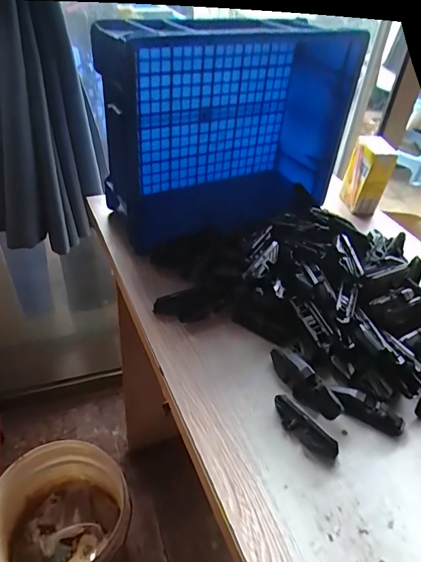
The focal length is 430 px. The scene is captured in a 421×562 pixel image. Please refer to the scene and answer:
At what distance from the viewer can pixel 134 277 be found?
0.55 meters

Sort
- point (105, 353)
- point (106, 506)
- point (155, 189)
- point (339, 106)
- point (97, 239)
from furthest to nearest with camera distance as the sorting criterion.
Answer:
point (105, 353)
point (97, 239)
point (106, 506)
point (155, 189)
point (339, 106)

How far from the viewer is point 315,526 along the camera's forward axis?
1.133ft

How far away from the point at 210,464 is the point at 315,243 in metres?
0.31

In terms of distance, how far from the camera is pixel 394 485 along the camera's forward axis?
37.6 centimetres

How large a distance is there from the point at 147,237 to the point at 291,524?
38.4 cm

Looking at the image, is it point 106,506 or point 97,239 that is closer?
point 106,506

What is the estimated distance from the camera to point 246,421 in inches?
16.43

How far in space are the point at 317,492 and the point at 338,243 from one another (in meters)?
0.28

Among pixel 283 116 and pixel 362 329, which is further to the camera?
pixel 283 116

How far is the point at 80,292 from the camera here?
50.53 inches

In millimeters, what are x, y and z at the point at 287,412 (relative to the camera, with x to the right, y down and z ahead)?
(74, 125, 407)

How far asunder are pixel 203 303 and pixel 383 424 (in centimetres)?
23.0

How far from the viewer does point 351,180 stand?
0.72m

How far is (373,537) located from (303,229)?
0.37 m

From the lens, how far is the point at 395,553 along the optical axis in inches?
13.22

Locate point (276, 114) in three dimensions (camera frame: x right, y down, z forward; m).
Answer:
(0.111, -0.282, 0.723)

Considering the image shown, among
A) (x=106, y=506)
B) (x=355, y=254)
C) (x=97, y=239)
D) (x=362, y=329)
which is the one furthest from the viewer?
(x=97, y=239)

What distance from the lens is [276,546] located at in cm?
33.3

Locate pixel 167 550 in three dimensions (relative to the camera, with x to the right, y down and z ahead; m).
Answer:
(-0.101, 0.638, 1.013)

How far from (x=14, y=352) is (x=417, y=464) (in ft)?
4.06

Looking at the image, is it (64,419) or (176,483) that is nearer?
(176,483)

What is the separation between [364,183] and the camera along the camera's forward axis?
2.236 ft
